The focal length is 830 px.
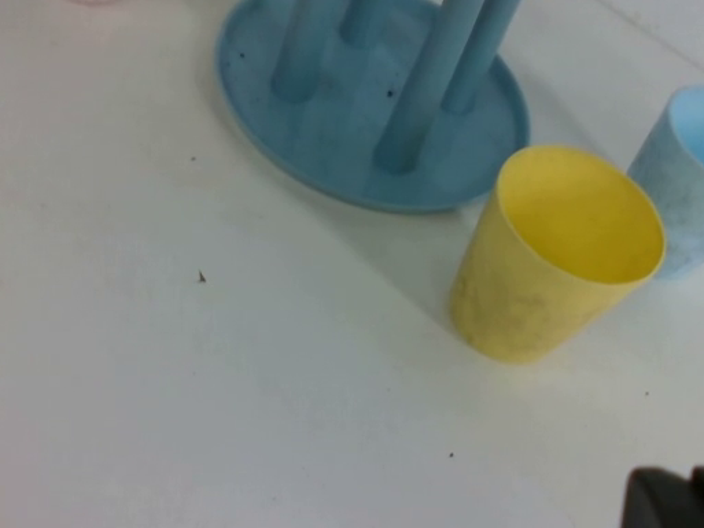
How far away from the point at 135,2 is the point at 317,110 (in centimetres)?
12.2

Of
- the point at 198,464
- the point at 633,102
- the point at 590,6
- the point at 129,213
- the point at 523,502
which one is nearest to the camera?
the point at 198,464

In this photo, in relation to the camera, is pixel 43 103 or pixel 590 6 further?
pixel 590 6

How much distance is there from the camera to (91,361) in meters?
0.344

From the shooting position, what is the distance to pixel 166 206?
40.4 cm

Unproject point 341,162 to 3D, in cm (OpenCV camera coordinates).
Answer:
(-0.6, -5.5, 45.4)

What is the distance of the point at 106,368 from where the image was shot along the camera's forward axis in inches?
13.54

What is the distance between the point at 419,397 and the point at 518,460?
2.07 inches

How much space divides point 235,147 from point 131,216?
7.4cm

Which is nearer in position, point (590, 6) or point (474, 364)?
point (474, 364)

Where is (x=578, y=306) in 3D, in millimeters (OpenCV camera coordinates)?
(94, 18, 347)

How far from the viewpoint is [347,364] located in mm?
379

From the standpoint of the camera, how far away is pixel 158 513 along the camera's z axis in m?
0.314

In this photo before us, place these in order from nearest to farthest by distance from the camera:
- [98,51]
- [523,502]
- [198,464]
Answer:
[198,464] < [523,502] < [98,51]

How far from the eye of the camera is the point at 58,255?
0.370 metres

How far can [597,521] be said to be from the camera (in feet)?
1.200

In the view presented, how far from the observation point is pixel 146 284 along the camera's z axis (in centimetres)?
37.4

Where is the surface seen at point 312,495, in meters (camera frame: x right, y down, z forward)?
(-0.016, 0.095, 0.335)

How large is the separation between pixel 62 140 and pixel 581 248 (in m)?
0.256

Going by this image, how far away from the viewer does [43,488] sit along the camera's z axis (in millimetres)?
308

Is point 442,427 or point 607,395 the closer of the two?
point 442,427

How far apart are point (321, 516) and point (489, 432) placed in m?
0.092

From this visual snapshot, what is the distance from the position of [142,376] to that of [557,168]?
0.674 ft
